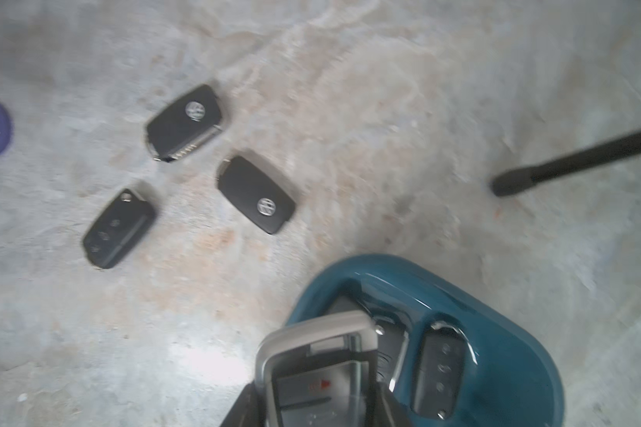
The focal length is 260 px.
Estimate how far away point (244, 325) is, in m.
0.230
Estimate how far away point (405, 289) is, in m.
0.207
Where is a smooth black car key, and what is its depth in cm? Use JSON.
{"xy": [125, 219], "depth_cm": 21.7}
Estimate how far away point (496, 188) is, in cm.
20.1
